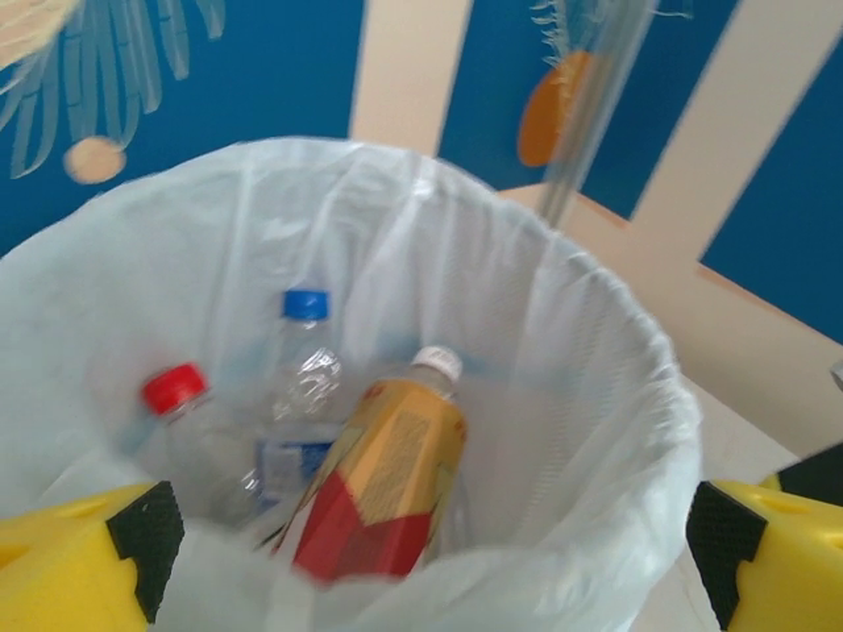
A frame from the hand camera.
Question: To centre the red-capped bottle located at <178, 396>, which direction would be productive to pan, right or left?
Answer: left

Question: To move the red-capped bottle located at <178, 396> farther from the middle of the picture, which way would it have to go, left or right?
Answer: left

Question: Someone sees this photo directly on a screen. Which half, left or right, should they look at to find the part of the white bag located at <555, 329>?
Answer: right

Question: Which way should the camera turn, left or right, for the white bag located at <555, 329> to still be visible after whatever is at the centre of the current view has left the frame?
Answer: right

